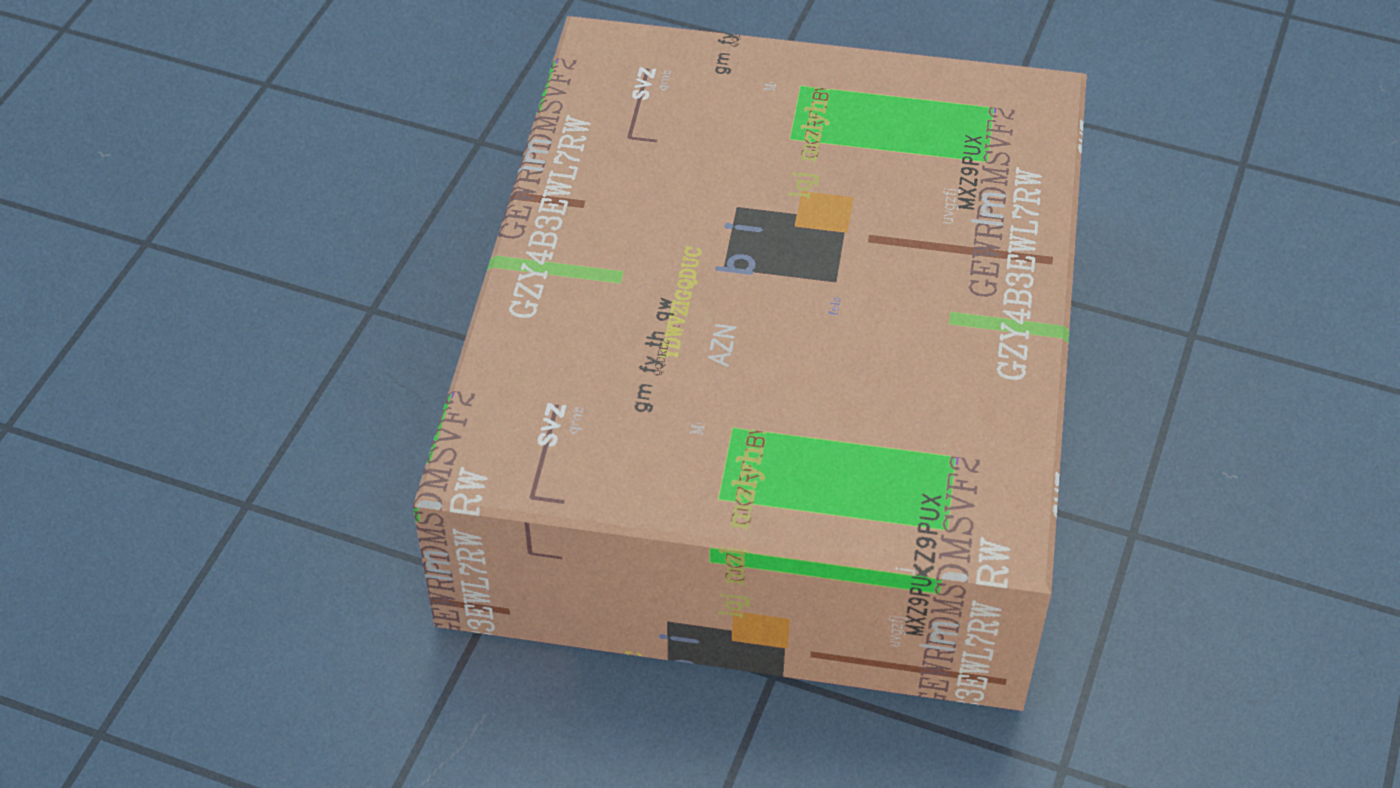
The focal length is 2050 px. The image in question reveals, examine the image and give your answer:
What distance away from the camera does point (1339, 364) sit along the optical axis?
28.5cm

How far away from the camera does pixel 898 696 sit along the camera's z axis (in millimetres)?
251

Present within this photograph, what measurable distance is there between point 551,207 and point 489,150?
0.161 ft

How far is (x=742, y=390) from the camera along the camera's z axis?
0.247 meters

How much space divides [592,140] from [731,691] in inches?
3.01

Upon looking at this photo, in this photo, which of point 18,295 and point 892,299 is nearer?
point 892,299

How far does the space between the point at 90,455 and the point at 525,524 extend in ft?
0.240

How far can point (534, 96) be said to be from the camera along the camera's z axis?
1.048 feet

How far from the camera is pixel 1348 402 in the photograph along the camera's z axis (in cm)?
28.1

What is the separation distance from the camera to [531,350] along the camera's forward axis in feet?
0.822

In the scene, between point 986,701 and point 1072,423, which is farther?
point 1072,423

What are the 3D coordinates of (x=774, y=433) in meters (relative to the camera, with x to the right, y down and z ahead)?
(0.009, 0.005, 0.243)

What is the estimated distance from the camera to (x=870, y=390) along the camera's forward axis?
9.71 inches

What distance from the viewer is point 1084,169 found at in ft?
1.015

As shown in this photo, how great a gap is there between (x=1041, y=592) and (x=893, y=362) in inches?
1.42

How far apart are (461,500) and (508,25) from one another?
4.65 inches

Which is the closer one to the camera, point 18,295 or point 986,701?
point 986,701

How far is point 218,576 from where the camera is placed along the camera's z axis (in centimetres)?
26.2

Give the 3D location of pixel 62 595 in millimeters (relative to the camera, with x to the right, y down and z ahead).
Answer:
(-81, 26, 260)

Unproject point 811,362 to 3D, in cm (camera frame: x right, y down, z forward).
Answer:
(1.4, -0.4, 25.0)

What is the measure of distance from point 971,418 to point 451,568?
0.213 ft
